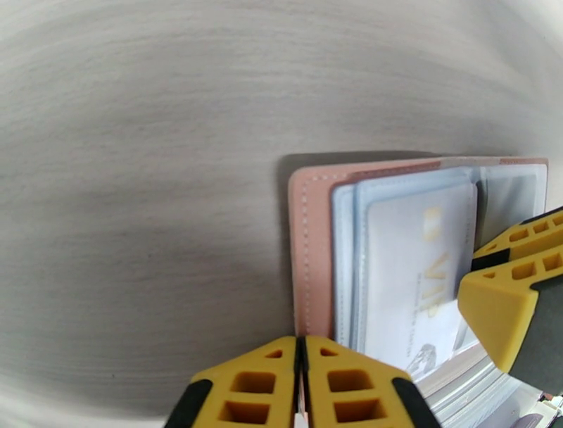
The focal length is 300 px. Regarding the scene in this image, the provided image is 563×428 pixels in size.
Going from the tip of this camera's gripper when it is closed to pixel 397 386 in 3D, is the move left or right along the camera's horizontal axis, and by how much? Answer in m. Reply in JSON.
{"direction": "right", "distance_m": 0.023}

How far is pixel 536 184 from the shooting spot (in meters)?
0.13

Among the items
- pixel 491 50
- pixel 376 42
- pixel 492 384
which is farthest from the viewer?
pixel 492 384

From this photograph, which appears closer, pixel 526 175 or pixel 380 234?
pixel 380 234

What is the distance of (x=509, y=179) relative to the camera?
11.5 centimetres

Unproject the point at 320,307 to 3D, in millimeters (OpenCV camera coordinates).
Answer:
(9, 31, 87)

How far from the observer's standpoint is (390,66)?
0.09 m

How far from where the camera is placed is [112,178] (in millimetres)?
66

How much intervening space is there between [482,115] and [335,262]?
0.10 meters

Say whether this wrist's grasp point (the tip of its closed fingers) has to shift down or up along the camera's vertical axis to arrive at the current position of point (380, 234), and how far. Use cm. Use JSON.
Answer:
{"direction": "up", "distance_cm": 4.0}

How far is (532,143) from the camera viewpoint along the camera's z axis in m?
0.13

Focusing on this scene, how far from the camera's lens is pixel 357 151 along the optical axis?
8.9 centimetres

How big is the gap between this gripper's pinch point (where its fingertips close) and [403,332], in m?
0.04

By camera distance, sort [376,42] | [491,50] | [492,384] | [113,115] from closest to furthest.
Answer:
[113,115] → [376,42] → [491,50] → [492,384]

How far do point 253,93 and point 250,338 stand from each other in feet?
0.24

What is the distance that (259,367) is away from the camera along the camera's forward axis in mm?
69

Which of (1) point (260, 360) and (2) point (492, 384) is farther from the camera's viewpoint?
(2) point (492, 384)

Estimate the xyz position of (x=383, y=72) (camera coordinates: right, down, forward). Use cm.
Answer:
(3.1, -4.5, 8.8)

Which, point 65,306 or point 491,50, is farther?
point 491,50

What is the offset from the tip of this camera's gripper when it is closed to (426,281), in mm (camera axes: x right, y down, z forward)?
(46, -22, 6)

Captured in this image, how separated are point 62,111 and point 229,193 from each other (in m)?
0.06

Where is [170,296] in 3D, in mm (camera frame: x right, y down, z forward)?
(-34, 25, 76)

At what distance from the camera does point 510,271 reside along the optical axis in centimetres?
8.0

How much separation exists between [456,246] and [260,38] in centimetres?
9.9

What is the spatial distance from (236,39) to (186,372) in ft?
0.34

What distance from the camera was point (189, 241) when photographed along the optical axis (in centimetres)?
7.6

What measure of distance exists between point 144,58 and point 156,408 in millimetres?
115
